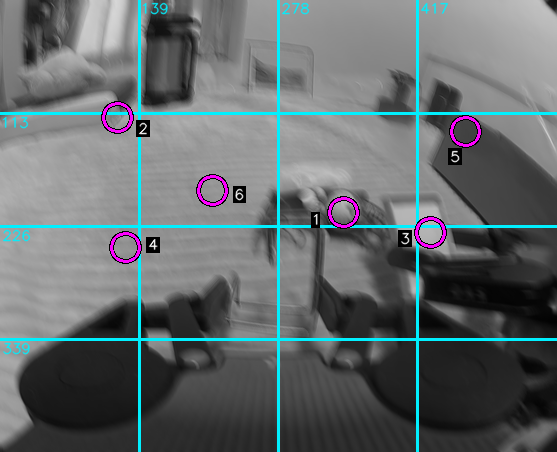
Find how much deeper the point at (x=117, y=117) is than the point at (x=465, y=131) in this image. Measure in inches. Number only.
4.8
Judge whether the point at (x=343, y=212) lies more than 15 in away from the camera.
No
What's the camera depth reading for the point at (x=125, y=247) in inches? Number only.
8.4
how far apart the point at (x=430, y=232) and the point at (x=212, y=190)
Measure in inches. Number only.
9.5
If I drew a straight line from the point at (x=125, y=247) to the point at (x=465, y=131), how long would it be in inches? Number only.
20.8
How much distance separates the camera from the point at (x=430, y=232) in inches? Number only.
8.4
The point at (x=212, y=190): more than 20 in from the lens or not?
No
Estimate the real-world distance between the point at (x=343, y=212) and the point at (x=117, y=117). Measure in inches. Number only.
20.4
